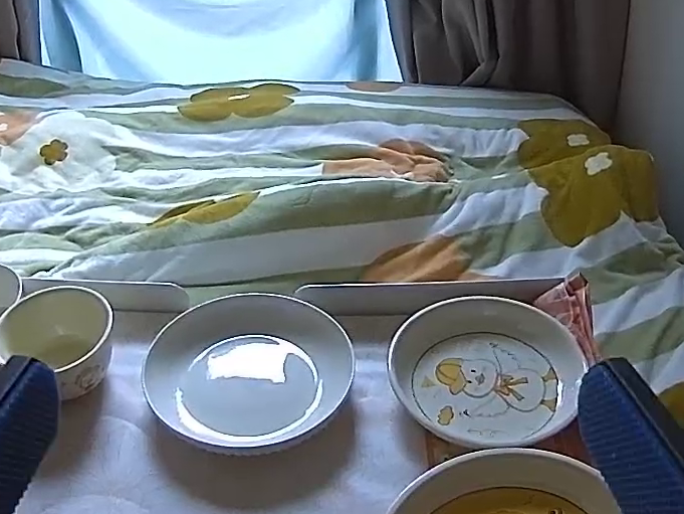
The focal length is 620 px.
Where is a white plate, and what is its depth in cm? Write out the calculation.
Pixel: (250, 371)
Endpoints: (143, 373), (353, 373)
Size in pixels = 353 - 143 = 210 px
True size ~ 18.3 cm
Distance = focal length * true size / size in pixels = 620 * 18.3 / 210 = 54.0 cm
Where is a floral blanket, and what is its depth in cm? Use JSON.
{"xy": [43, 171], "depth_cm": 120.5}
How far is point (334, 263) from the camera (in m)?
0.940
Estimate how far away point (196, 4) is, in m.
1.690
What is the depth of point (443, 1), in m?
1.502
